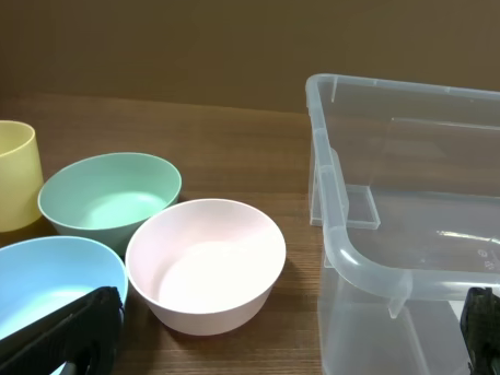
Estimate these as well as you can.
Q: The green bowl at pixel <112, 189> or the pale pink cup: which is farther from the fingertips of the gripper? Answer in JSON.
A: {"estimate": "green bowl"}
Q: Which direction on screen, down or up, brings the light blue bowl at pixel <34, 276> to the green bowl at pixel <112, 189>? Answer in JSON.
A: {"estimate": "up"}
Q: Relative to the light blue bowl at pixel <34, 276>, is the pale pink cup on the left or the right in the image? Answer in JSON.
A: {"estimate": "right"}
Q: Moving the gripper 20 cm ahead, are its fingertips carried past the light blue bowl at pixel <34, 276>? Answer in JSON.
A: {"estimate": true}
